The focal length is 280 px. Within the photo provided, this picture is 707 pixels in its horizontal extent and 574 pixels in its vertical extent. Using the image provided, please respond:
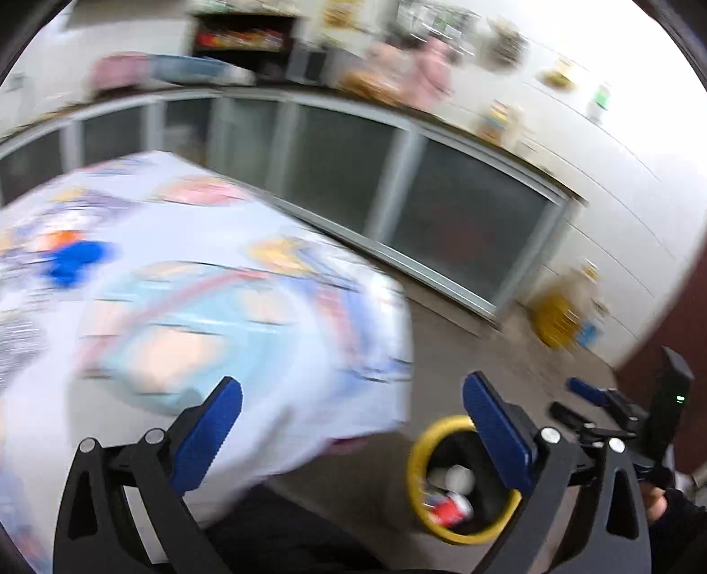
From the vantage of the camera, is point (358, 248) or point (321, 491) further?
point (358, 248)

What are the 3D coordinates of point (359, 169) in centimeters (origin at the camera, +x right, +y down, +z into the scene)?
(2.7, -48.9, 107.7)

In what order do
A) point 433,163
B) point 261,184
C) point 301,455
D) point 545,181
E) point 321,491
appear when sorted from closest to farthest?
1. point 301,455
2. point 321,491
3. point 545,181
4. point 433,163
5. point 261,184

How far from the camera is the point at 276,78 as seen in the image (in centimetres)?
119.4

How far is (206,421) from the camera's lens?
2.94 inches

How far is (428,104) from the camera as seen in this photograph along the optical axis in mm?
1075

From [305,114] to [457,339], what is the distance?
1200 mm

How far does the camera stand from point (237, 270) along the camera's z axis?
10.11 inches

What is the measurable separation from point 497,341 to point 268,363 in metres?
1.256

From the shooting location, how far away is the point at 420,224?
1087mm

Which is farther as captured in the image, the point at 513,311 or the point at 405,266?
the point at 513,311

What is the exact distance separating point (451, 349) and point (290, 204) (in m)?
1.017

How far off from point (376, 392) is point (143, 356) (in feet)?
0.930

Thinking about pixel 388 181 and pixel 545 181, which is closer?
pixel 545 181

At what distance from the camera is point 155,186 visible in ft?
1.213

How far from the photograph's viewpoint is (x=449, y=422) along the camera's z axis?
19.32 inches

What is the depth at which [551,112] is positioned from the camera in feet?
3.135

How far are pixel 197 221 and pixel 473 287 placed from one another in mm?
1050

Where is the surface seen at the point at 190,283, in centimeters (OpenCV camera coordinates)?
(-15.0, -0.5, 22.3)

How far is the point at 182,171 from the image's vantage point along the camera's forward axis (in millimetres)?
446

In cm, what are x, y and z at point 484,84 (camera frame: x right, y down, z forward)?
(70.1, -110.1, 107.0)

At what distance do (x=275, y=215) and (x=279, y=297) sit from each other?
17.5cm

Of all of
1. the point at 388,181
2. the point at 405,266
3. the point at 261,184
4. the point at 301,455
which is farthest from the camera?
the point at 261,184
